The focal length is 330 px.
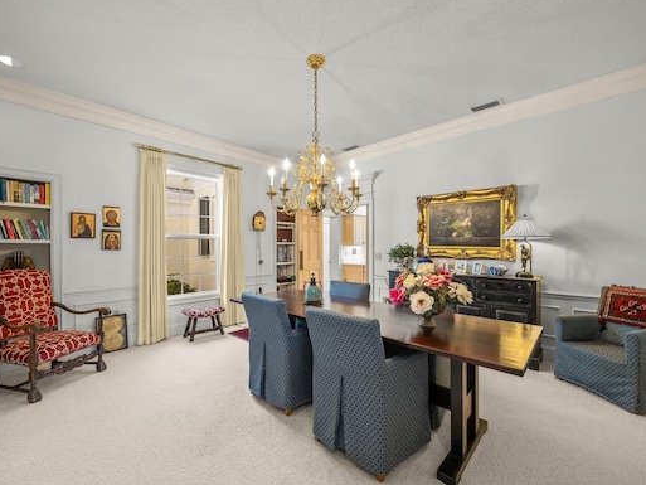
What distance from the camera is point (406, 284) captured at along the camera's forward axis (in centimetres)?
231

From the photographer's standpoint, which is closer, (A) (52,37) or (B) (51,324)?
(A) (52,37)

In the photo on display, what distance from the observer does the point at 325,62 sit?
9.76ft

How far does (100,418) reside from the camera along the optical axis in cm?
252

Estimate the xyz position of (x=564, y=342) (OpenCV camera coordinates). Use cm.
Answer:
(229, 94, 320)

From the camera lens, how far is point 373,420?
6.25 feet

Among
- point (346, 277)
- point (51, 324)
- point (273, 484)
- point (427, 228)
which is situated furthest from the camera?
point (346, 277)

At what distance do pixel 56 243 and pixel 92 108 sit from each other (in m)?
1.61

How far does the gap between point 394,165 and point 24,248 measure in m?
4.91

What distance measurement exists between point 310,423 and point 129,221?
11.2 ft

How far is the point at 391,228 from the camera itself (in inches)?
208

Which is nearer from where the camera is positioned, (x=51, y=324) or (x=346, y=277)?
(x=51, y=324)

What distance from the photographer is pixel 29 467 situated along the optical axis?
1966mm

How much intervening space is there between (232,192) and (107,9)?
3116 mm

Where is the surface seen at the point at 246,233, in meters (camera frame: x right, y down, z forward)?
(-1.31, -0.15, 5.60)

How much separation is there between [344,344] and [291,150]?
4243 mm

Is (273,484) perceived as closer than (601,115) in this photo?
Yes

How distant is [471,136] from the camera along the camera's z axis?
4.39 metres

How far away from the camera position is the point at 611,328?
3178mm

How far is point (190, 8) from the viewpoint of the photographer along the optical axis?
228 cm

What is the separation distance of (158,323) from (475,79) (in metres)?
4.74

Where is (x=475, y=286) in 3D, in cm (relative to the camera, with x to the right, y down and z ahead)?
(179, 52, 395)

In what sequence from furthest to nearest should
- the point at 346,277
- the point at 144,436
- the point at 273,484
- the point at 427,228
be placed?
the point at 346,277 > the point at 427,228 > the point at 144,436 > the point at 273,484
